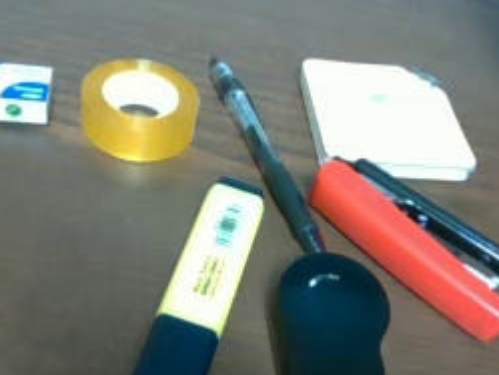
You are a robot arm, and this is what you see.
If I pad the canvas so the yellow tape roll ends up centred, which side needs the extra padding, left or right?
left
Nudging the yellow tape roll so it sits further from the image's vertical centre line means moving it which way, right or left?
left
